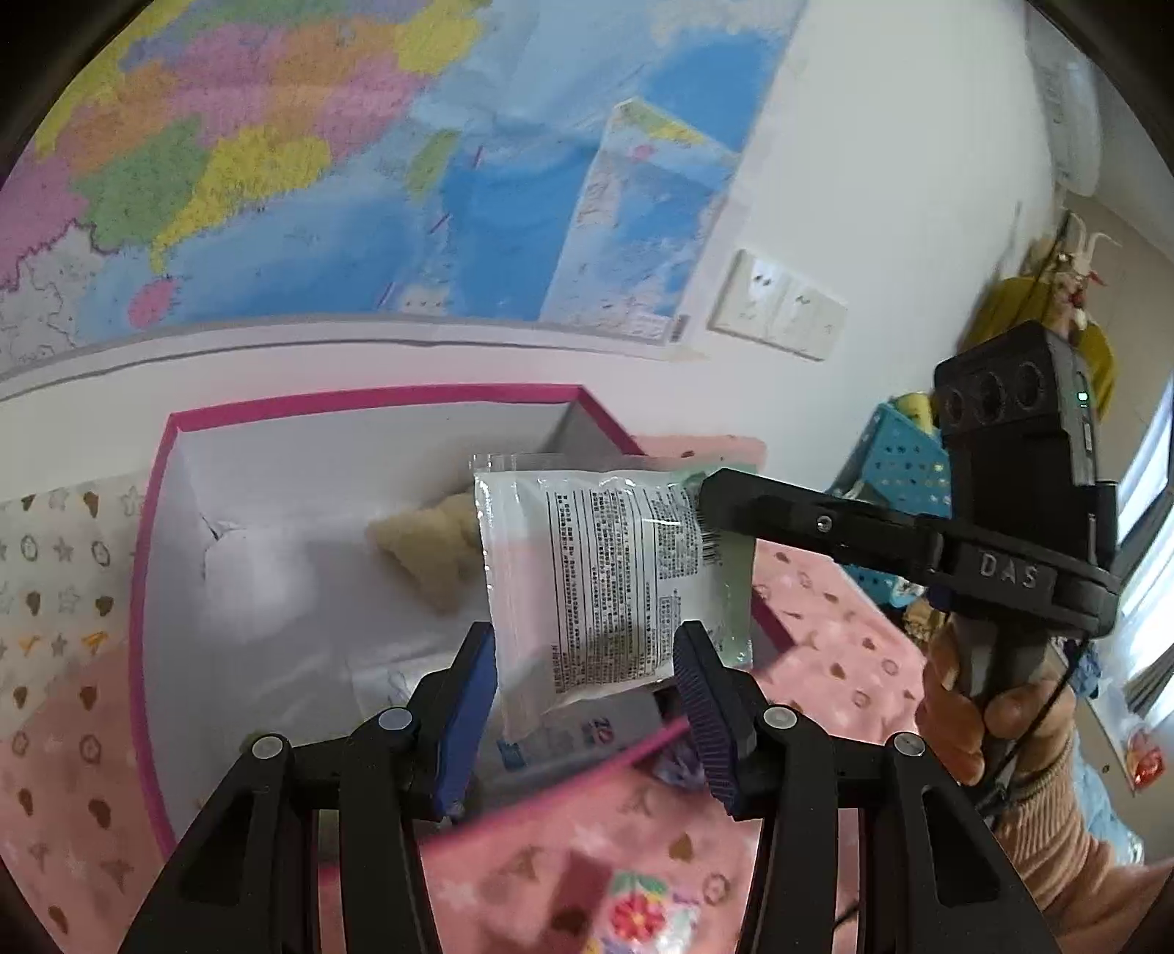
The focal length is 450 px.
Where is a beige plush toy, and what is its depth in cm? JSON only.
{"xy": [434, 544], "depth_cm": 26.9}
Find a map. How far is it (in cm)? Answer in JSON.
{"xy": [454, 160], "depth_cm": 19.6}
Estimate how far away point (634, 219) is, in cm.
28.3
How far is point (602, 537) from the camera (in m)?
0.12
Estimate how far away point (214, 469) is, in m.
0.21
